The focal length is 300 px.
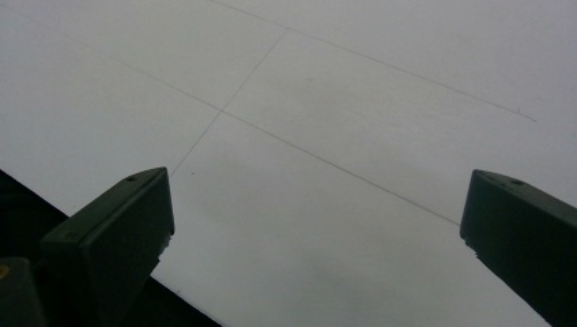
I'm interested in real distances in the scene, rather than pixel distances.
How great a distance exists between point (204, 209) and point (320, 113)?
0.100 m

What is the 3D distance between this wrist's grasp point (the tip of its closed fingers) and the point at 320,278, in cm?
7.6

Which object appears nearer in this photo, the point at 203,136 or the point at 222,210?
the point at 222,210

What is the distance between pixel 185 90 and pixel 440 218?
0.632ft

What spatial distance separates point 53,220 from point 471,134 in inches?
10.77

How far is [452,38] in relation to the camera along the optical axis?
0.227 meters

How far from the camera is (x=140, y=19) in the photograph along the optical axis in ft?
0.838

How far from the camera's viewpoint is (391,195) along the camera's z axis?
0.179 meters

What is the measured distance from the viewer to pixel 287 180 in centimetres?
18.7

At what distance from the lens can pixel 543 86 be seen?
0.205 metres

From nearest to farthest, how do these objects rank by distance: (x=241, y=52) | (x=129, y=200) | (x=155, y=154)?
(x=129, y=200), (x=155, y=154), (x=241, y=52)

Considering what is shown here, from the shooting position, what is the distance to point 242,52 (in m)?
0.233

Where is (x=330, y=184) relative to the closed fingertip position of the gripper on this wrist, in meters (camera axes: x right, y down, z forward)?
(0.017, 0.007, 0.072)

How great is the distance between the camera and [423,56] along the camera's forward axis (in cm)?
22.2

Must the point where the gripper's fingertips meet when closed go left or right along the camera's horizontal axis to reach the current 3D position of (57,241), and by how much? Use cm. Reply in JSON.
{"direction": "left", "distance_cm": 5.2}

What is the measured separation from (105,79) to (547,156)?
0.314m

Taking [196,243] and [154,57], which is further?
[154,57]

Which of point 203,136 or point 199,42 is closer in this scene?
point 203,136

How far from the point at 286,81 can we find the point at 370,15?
0.095m

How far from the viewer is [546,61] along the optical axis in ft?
0.700

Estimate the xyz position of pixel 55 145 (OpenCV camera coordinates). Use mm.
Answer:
(-163, -13, 206)

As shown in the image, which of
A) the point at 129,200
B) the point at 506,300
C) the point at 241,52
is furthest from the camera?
the point at 241,52

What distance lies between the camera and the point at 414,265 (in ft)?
0.533

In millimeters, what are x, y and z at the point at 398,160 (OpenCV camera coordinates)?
(70, -2, 188)

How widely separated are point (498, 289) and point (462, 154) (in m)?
0.079

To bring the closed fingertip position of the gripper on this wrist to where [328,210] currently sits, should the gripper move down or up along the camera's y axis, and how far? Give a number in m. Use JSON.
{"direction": "down", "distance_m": 0.022}

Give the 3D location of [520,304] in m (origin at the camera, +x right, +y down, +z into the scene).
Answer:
(0.120, 0.073, 0.152)
